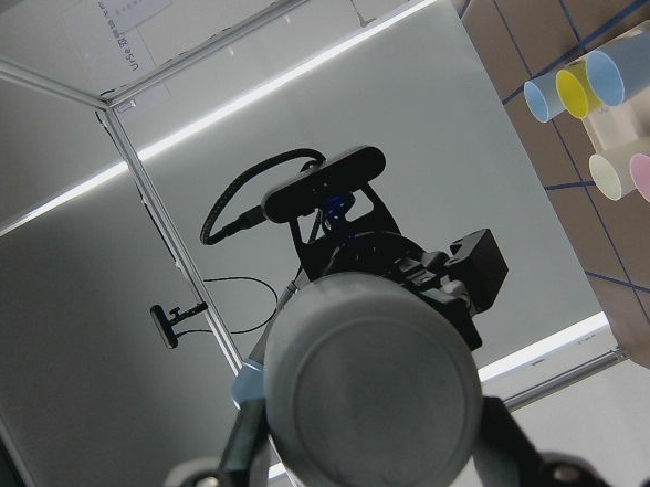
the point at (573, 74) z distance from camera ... 71 cm.
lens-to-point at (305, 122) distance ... 249 cm.
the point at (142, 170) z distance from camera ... 138 cm.
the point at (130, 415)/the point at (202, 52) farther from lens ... The point at (130, 415).
